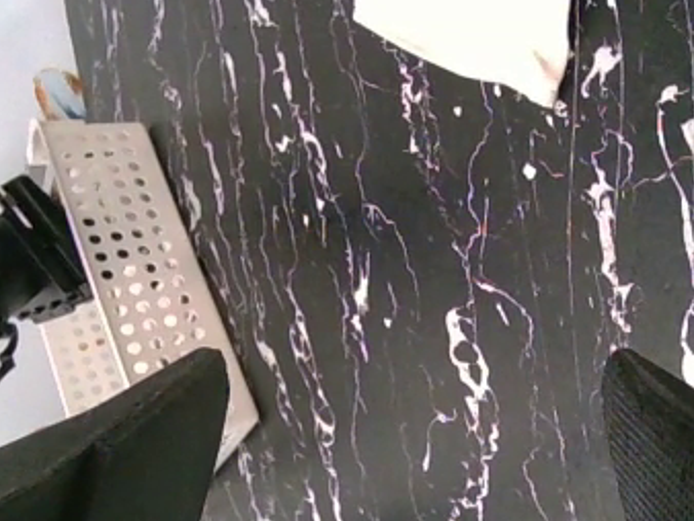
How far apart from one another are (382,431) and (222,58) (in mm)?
263

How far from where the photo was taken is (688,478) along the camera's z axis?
0.097 meters

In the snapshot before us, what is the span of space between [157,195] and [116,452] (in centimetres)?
56.7

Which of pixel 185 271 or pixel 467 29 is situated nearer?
pixel 467 29

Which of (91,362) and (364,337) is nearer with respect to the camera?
(364,337)

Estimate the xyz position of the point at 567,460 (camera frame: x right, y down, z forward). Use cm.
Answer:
(9.1, 8.2, 32.4)

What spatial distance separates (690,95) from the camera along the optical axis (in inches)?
9.70

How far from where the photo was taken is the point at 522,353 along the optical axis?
33.6cm

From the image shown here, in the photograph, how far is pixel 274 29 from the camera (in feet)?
1.546

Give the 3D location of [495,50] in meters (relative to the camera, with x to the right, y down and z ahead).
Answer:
(0.057, -0.080, 0.301)

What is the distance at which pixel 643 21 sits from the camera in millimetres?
257

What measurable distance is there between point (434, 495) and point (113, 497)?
1.110 feet

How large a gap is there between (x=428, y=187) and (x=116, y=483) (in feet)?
0.950

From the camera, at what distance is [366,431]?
46.2cm

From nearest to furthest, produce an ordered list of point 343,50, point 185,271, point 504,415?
point 504,415, point 343,50, point 185,271

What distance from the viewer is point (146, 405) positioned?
112 millimetres

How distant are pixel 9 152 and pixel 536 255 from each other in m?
0.683

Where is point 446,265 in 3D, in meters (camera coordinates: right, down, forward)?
(0.046, 0.002, 0.370)

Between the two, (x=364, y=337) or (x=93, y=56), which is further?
(x=93, y=56)

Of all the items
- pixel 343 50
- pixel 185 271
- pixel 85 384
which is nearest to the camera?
pixel 343 50

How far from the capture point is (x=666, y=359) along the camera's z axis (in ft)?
0.893

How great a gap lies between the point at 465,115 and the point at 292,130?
0.156 m

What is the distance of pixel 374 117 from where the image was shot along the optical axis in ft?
1.309
